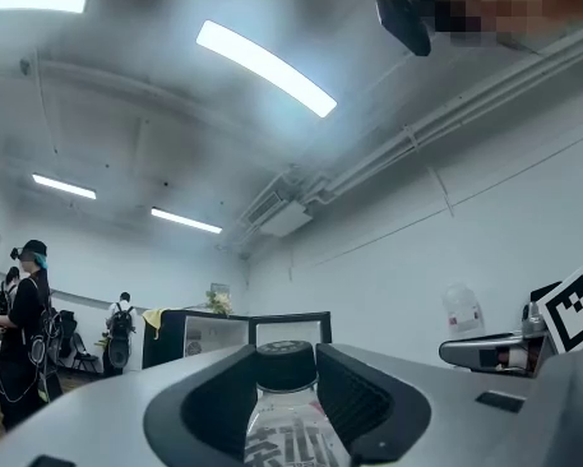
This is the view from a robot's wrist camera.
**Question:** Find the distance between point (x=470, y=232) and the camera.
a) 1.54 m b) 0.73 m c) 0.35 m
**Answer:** a) 1.54 m

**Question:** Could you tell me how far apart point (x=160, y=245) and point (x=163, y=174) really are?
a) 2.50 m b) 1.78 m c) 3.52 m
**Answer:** b) 1.78 m

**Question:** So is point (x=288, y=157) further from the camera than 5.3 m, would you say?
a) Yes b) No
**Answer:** b) No

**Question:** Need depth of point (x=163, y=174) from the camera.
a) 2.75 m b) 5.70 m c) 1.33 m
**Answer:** a) 2.75 m

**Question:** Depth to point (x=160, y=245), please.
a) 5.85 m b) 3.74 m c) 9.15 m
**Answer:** b) 3.74 m

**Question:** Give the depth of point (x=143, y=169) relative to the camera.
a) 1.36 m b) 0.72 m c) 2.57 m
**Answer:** c) 2.57 m

